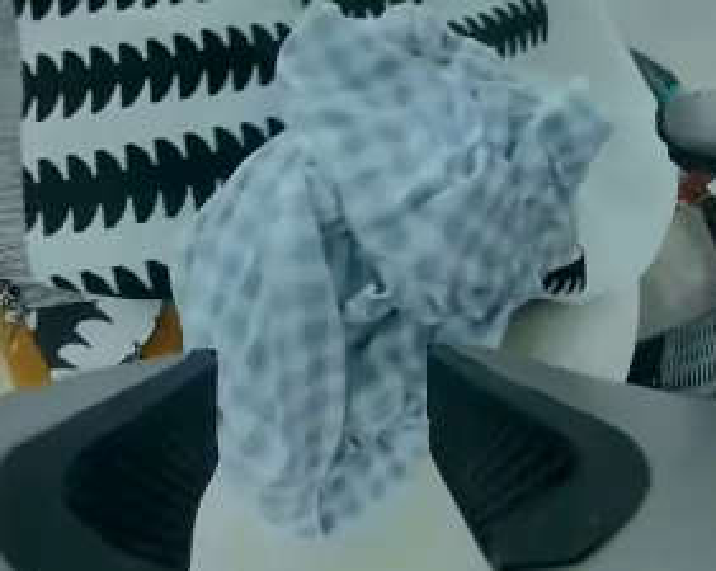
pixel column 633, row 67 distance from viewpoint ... 33.8 centimetres
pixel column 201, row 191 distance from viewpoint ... 19.1 centimetres
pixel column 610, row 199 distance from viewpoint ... 33.9 centimetres
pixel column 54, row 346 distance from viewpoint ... 17.4 centimetres
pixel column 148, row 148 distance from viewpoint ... 17.5 centimetres
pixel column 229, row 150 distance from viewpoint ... 19.3 centimetres
